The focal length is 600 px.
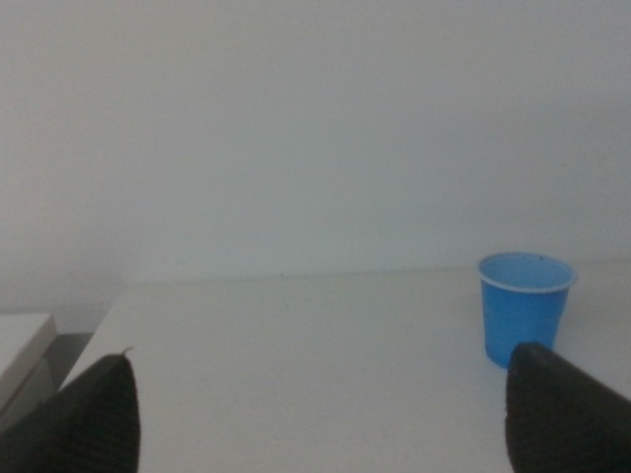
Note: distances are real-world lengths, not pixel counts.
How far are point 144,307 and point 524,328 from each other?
1.183ft

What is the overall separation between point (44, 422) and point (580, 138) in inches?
24.05

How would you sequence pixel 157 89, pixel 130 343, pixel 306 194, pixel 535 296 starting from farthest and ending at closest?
pixel 306 194
pixel 157 89
pixel 130 343
pixel 535 296

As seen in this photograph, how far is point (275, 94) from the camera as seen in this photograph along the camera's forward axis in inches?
23.11

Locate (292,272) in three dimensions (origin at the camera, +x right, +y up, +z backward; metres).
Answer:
(-0.025, -0.040, -0.660)

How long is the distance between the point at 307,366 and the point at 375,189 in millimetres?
216

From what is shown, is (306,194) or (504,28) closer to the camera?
(504,28)

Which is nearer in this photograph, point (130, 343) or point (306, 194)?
point (130, 343)

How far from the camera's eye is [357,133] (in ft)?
1.974

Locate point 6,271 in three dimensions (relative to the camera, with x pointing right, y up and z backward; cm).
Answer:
(-33.7, -3.8, -66.1)

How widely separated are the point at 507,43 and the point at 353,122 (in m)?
0.159

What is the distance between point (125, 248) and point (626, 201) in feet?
1.729

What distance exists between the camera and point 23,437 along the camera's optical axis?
0.085 meters

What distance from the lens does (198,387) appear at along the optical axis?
46.8 centimetres

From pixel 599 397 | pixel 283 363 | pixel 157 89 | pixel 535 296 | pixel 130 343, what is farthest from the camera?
pixel 157 89

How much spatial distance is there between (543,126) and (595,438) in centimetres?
56.2

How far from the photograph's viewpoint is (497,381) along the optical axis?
456mm

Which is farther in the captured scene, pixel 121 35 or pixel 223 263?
pixel 223 263

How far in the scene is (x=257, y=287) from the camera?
63.2 cm

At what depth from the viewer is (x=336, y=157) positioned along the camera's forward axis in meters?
0.611

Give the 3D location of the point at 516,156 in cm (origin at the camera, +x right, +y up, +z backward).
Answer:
(20.1, 8.1, -61.1)

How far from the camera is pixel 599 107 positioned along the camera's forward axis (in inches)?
23.37

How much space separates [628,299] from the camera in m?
0.558
